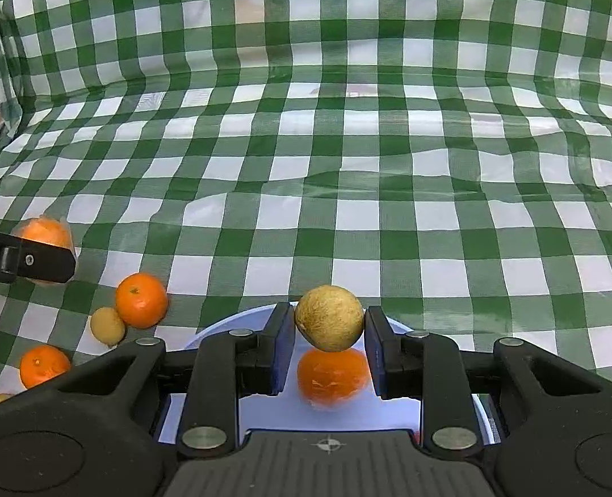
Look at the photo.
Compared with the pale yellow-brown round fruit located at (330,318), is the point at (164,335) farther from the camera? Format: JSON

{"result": true}

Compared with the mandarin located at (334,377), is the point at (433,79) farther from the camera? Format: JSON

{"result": true}

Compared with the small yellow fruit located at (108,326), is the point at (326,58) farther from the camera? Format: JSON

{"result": true}

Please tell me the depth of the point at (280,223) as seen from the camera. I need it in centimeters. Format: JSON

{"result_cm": 32.3}

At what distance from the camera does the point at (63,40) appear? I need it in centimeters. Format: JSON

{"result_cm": 42.0}

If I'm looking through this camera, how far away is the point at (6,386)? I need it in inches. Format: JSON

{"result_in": 9.8}

